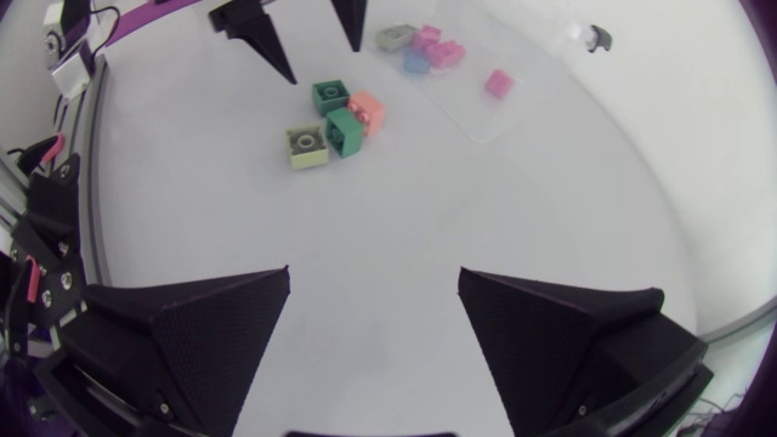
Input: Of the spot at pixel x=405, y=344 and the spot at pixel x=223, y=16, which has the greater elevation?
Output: Of the spot at pixel x=405, y=344 and the spot at pixel x=223, y=16, the spot at pixel x=223, y=16 is higher.
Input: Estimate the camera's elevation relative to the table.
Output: The lens's height over the table is 200 mm.
